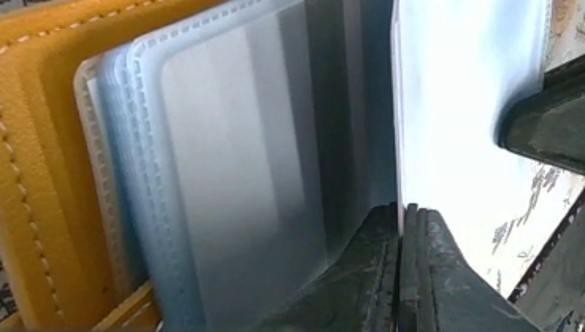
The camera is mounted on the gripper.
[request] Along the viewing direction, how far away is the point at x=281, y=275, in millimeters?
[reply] Around 130 millimeters.
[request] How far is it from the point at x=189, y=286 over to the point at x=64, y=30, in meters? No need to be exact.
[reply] Looks like 0.04 meters.
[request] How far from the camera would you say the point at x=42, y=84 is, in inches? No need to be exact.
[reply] Somewhere near 4 inches.
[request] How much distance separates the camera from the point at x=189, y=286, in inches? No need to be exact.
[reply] I'd estimate 4 inches.
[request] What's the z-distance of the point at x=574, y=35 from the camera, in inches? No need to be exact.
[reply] Somewhere near 11 inches.
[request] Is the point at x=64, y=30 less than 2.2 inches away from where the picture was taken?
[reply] no
